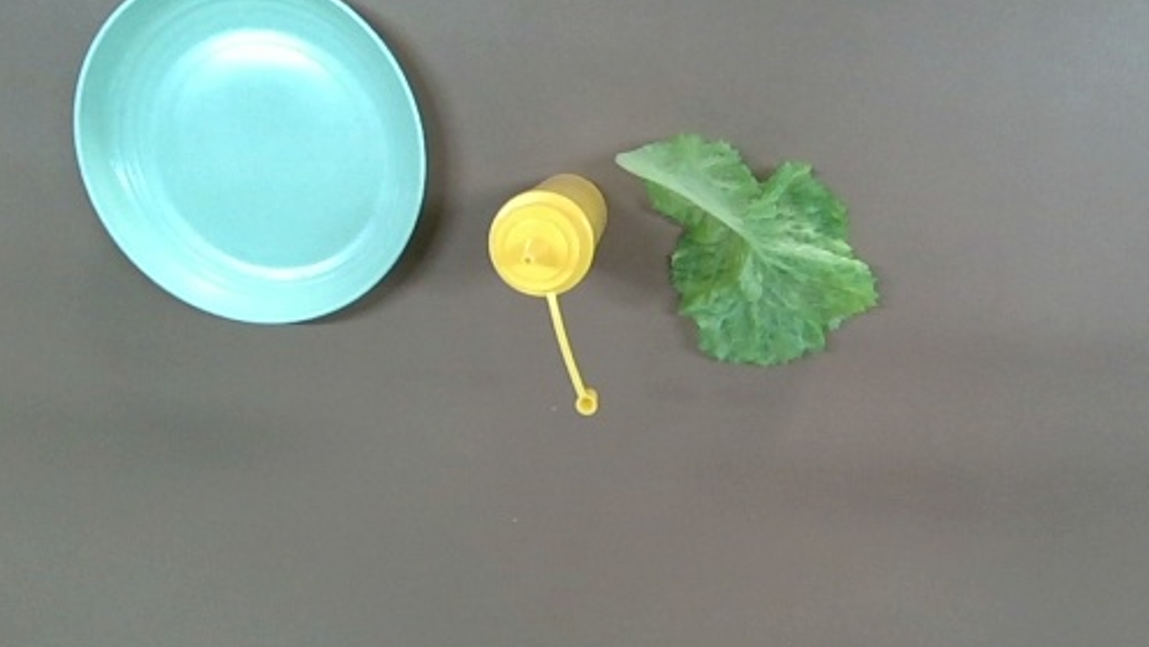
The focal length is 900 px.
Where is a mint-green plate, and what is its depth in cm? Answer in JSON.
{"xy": [251, 142], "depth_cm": 52.5}
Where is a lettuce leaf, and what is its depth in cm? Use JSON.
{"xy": [760, 246], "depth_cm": 52.4}
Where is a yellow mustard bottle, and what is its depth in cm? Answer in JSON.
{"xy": [545, 237], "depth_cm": 39.1}
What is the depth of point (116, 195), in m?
0.519
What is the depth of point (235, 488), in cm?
59.0
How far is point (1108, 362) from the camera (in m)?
0.562
